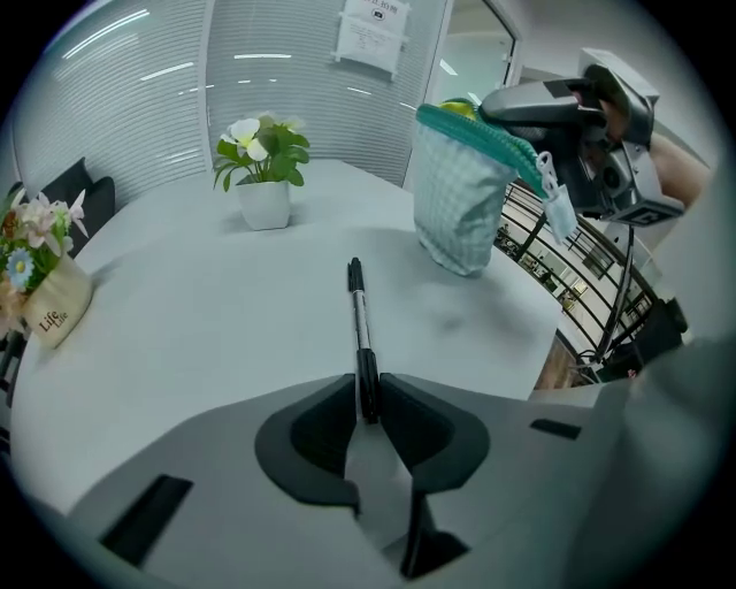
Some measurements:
Operator: Would the spot at (500, 203) be farther from the viewpoint than the spot at (293, 189)? Return JSON.
Robot: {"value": false}
Operator: which one is more distant the spot at (368, 157) or the spot at (259, 310)
Return JSON.
Robot: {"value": "spot at (368, 157)"}
Operator: Is there a pen in this image? Return JSON.
Robot: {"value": true}
